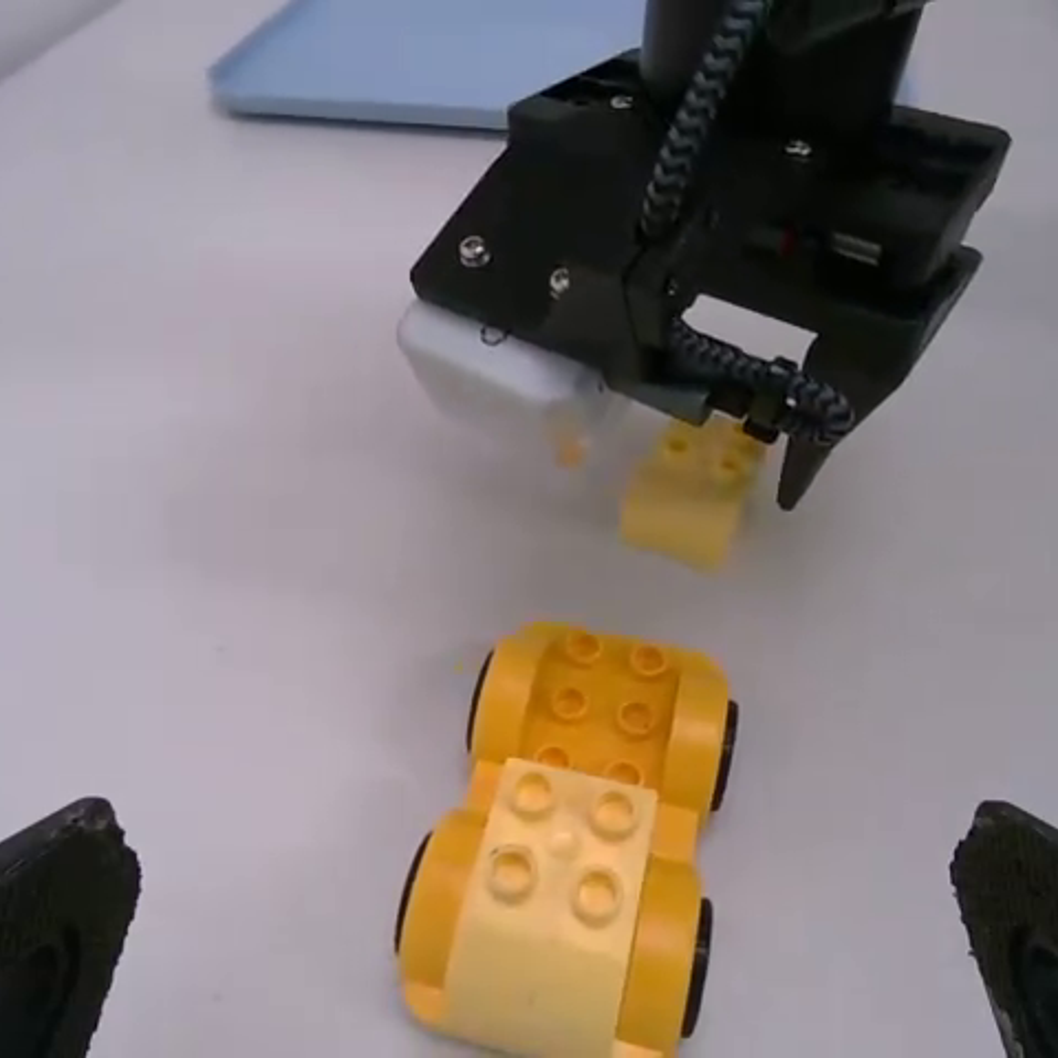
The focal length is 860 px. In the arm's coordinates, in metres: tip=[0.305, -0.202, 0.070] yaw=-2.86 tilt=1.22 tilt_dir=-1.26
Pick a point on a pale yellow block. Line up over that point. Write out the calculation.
Pale yellow block: at (543, 951)
Spot straight below the gripper: (569, 1031)
Offset right in the picture: about -0.004 m
Offset up in the picture: about 0.012 m
Picture right, in the arm's axes = (cos(yaw), sin(yaw)) = (cos(-2.86), sin(-2.86)) = (-0.961, -0.278)
Picture up, in the arm's axes = (-sin(yaw), cos(yaw)) = (0.278, -0.961)
Move = offset right * picture right + offset up * picture up = -0.004 * (-0.961, -0.278) + 0.012 * (0.278, -0.961) = (0.007, -0.010) m
New position = tip + move = (0.305, -0.202) + (0.007, -0.010) = (0.312, -0.212) m
Distance to move = sqrt(0.007^2 + (-0.010)^2) = 0.012 m
Lined up before moving (within 0.02 m)? 0.012 < 0.02, so yes
